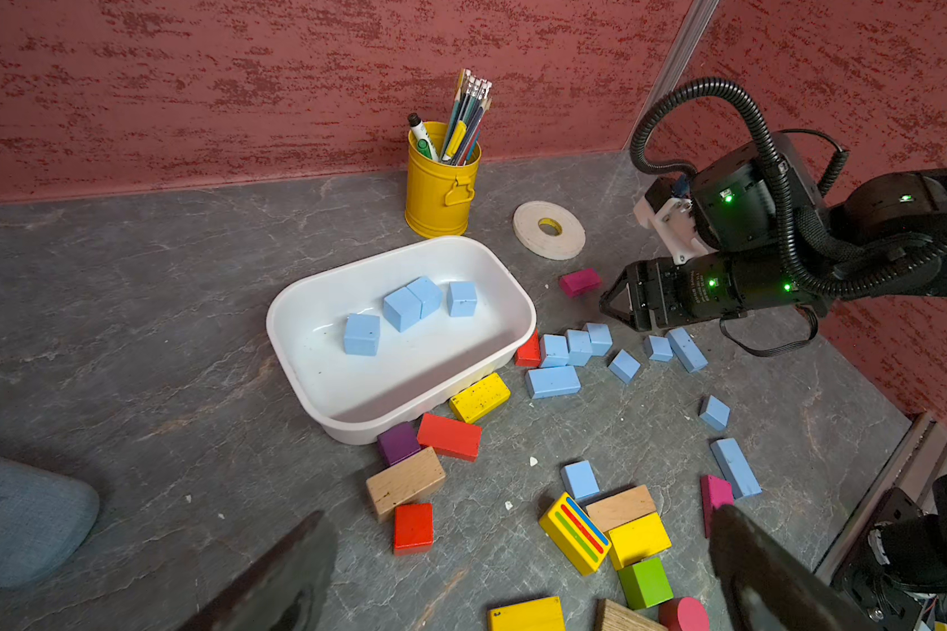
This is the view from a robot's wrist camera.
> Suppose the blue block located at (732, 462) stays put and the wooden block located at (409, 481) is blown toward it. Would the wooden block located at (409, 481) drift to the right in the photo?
yes
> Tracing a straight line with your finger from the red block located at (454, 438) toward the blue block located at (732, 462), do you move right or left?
right
